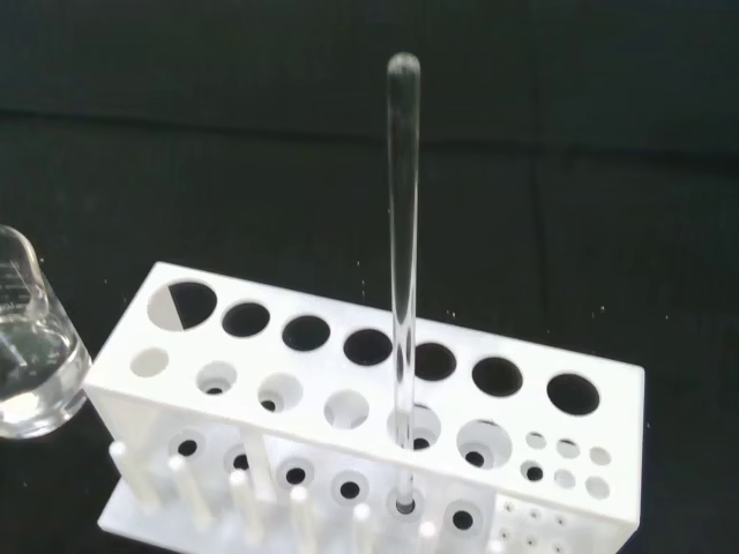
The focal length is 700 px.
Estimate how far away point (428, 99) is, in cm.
56.0
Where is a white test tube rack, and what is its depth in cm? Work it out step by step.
Pixel: (527, 468)
Edge pixels: (86, 389), (639, 508)
Span in pixels = √((639 − 86)² + (508 − 389)²) = 566 px
True span ≈ 22.5 cm
Depth = focal length × true span ÷ span in pixels = 700 × 22.5 ÷ 566 = 27.8 cm
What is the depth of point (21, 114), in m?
0.546
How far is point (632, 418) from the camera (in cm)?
28.5
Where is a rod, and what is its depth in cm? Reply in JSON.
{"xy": [404, 68], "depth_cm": 16.5}
